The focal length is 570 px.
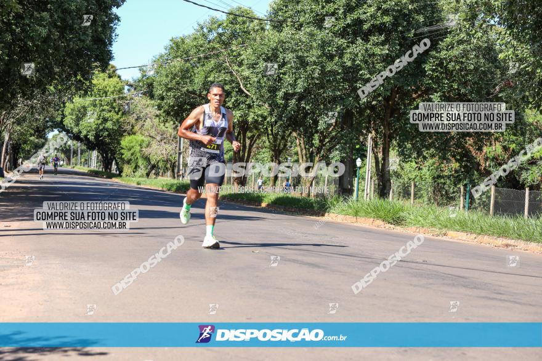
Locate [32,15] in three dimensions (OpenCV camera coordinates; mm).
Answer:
(-6954, -4828, 16625)

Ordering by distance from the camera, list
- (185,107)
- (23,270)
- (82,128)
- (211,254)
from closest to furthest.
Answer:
1. (23,270)
2. (211,254)
3. (185,107)
4. (82,128)

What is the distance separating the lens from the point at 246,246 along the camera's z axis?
351 inches

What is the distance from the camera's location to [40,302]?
4855mm

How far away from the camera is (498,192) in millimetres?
21906

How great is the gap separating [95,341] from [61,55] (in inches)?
672

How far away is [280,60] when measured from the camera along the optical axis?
24297 millimetres

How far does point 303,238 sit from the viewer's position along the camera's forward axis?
426 inches

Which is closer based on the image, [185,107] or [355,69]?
[355,69]

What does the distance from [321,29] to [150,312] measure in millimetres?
19406

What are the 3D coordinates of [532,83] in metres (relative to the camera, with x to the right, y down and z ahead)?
(6.49, -2.40, 14.16)

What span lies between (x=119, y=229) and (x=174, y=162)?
50.6 metres

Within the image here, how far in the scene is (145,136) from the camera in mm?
59938

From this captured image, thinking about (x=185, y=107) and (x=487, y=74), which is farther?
(x=185, y=107)

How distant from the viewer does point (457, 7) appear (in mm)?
18609

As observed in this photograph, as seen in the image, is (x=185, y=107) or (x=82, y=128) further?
(x=82, y=128)

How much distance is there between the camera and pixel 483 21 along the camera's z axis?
15008mm

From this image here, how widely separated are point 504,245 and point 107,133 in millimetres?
60777

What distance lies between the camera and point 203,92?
3459cm

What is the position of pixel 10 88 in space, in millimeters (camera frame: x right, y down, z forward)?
(-9264, -3289, 20312)

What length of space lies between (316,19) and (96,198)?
11.0 m

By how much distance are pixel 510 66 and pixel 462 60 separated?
177 cm

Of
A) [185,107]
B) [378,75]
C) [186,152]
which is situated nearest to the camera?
[378,75]
